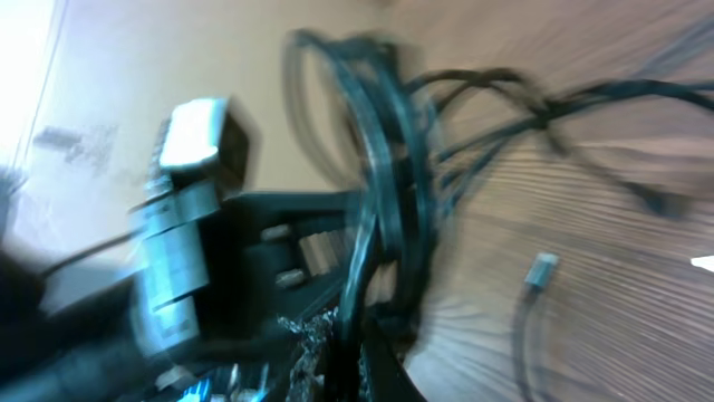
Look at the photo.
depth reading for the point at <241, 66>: 83.1 cm
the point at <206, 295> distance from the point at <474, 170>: 35.6 cm
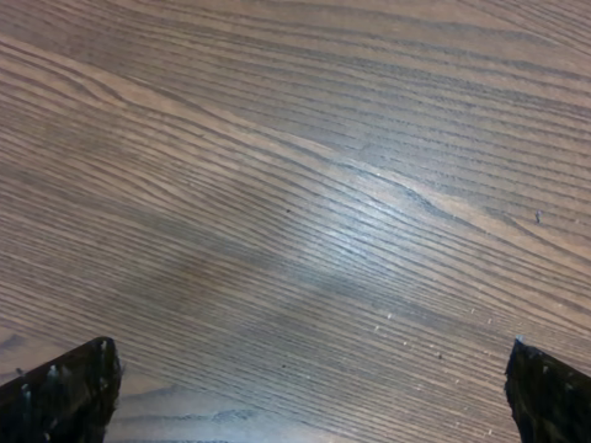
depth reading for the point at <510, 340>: 24.4 cm
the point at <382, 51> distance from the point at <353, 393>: 21.3 cm
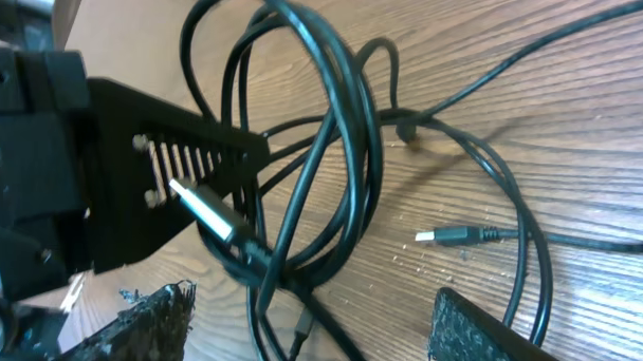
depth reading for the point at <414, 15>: 33.4 cm
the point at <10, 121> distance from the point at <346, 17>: 39.5 cm
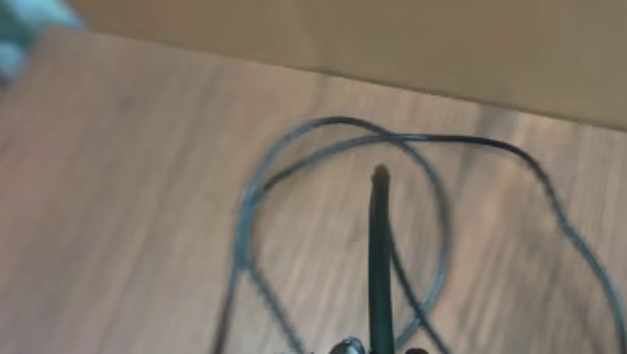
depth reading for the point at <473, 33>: 33.7 cm
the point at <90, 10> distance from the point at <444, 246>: 32.3 cm
